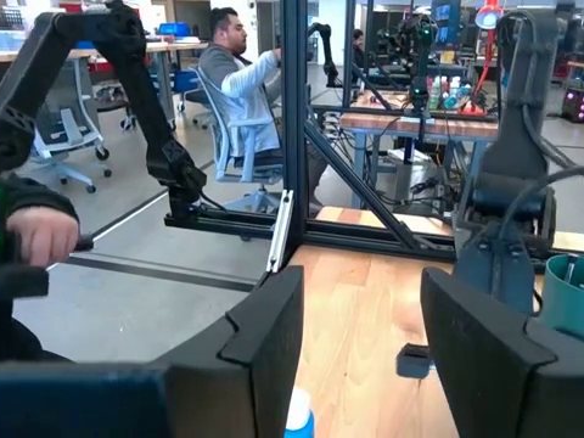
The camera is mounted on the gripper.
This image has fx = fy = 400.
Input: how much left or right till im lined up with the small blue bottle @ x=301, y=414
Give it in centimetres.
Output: left 3.4
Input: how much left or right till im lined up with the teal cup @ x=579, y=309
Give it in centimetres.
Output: right 27.1
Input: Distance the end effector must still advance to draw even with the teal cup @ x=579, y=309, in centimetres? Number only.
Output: 28.3
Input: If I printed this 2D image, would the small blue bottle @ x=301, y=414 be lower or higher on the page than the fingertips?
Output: lower
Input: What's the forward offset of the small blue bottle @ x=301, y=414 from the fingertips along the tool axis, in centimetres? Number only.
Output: 14.7
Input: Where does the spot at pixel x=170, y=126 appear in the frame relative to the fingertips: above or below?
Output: above
